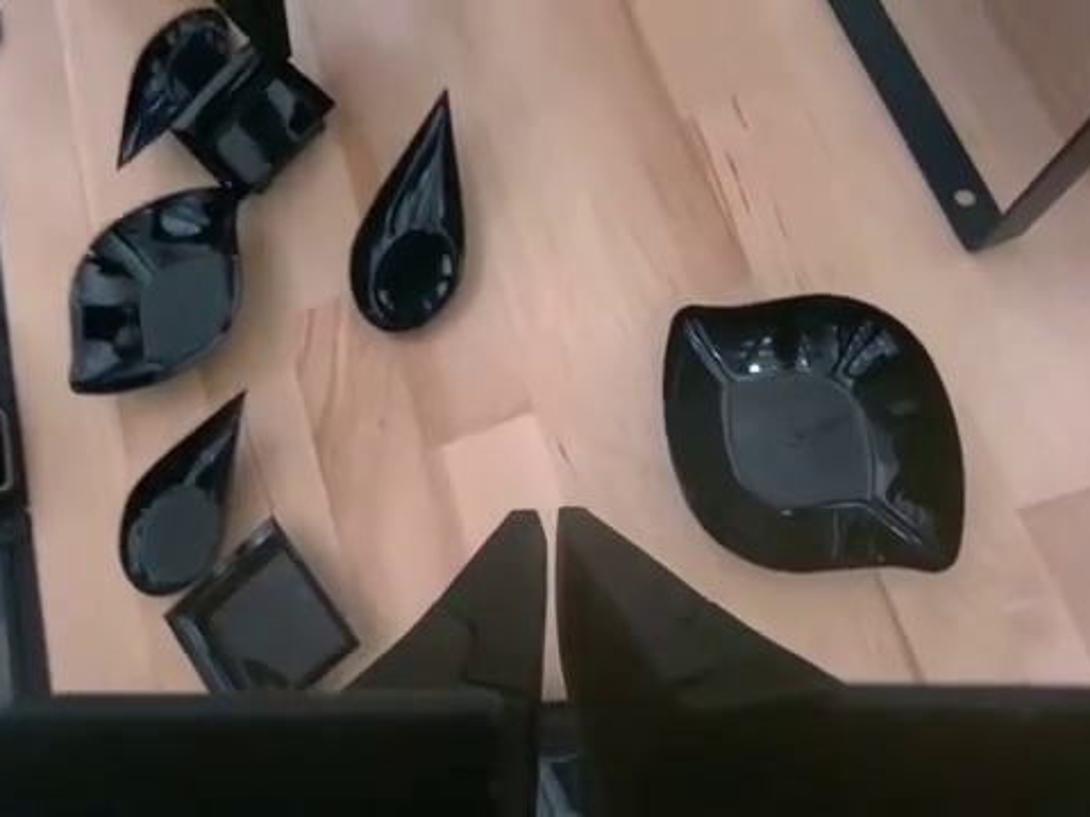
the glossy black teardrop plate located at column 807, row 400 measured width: 8.5cm
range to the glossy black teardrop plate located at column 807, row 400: 23.7cm
